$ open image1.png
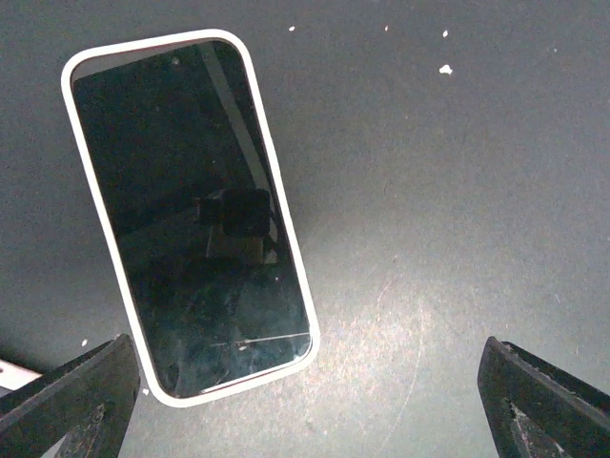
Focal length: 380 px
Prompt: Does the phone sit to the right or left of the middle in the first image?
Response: Left

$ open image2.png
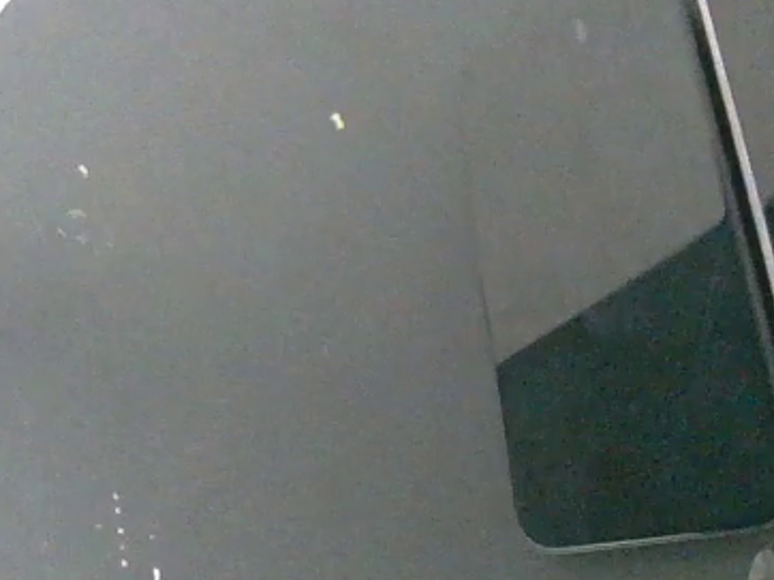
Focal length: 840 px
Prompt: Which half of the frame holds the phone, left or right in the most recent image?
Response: Right

